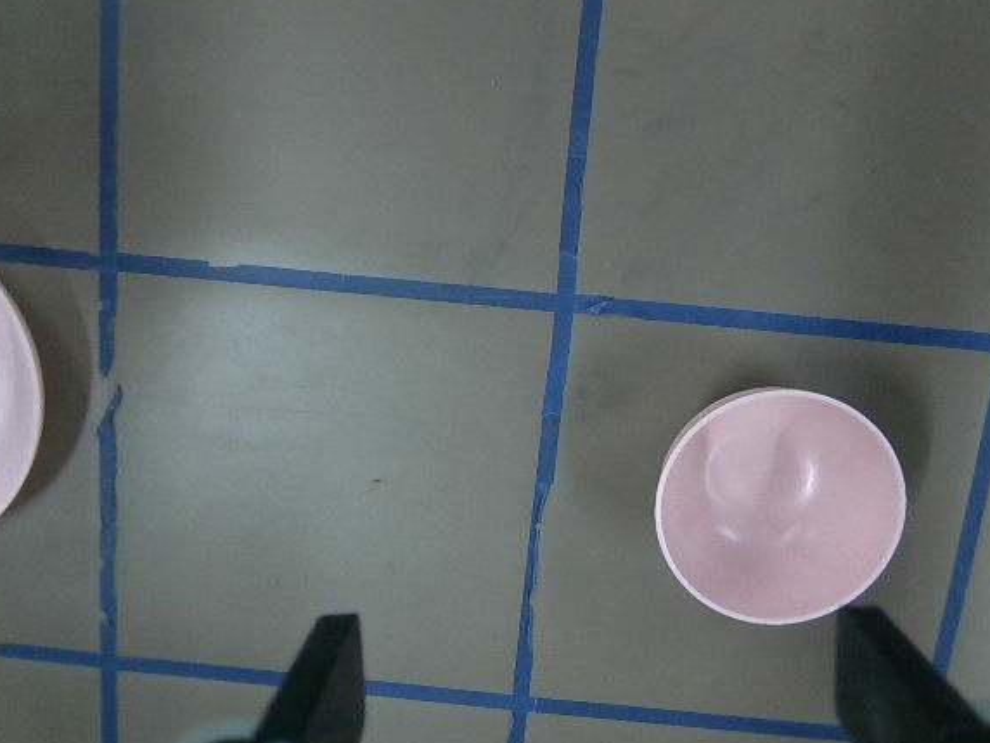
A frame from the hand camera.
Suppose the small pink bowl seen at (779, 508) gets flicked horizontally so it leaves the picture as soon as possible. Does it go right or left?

Right

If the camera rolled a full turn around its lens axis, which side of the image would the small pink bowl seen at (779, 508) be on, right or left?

Right

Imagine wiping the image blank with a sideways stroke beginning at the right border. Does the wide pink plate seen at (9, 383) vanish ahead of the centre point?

No

